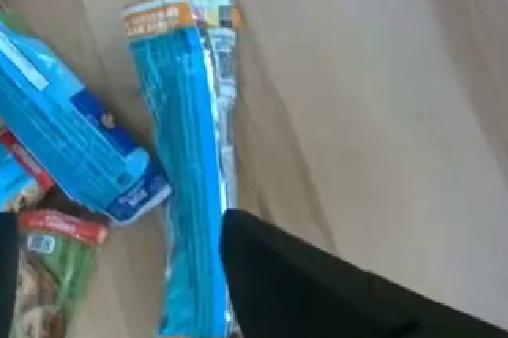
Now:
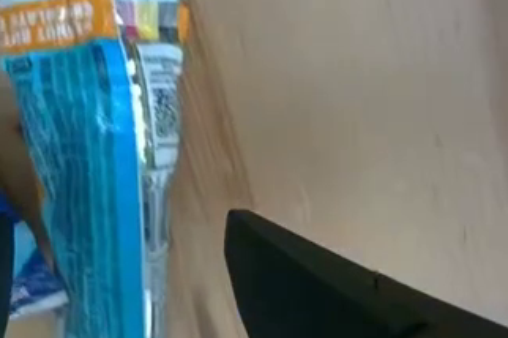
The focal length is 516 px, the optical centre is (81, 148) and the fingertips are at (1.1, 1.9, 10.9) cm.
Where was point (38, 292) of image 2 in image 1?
[153, 192]
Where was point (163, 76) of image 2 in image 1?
[223, 45]
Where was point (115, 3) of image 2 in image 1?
[192, 8]
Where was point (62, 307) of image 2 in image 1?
[167, 198]
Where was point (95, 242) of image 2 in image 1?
[187, 144]
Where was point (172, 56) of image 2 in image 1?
[228, 34]
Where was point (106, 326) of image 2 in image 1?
[196, 197]
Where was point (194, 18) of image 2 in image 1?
[242, 13]
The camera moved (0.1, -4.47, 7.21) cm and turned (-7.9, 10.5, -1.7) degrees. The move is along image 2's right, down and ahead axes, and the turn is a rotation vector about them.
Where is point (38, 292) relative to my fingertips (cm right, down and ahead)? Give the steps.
In image 1: (153, 192)
Lens distortion: small
Corrected for the turn = (153, 192) rotated by (7.9, -10.5, 1.7) degrees = (58, 121)
Parallax in y = 121 - 292 = -171 px
Pixels from centre = 121 - 148 = -27 px
Depth = (focal length · move down - pixels from centre · move ahead) / parallax = (516 · (-4.47) - (-27) · 7.21) / (-171) = (-2306.52 - (-194.67)) / (-171) = -2111.85 / (-171) = 12.3 cm
Right of the camera = (x - centre x) · depth / focal length = (38 - 81) · 12.3 / 516 = -1.0 cm
Down from the camera = (y - centre y) · depth / focal length = (292 - 148) · 12.3 / 516 = 3.4 cm
From the fingertips = (right, down, depth) - fingertips = (-1.0, 3.4, 12.3) - (1.1, 1.9, 10.9) = (-2.1, 1.5, 1.4) cm
Between the fingers? no
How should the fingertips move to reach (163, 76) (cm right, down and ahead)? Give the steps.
In image 1: (223, 45)
Lens distortion: small
Corrected for the turn = (223, 45) rotated by (7.9, -10.5, 1.7) degrees = (132, -24)
Parallax in y = -24 - 76 = -100 px
Pixels from centre = -24 - 148 = -172 px
Depth = (focal length · move down - pixels from centre · move ahead) / parallax = (516 · (-4.47) - (-172) · 7.21) / (-100) = (-2306.52 - (-1240.12)) / (-100) = -1066.4 / (-100) = 10.7 cm
Right of the camera = (x - centre x) · depth / focal length = (163 - 81) · 10.7 / 516 = 1.7 cm
Down from the camera = (y - centre y) · depth / focal length = (76 - 148) · 10.7 / 516 = -1.5 cm
From the fingertips = (right, down, depth) - fingertips = (1.7, -1.5, 10.7) - (1.1, 1.9, 10.9) = (0.6, -3.4, -0.2) cm
Between the fingers? no
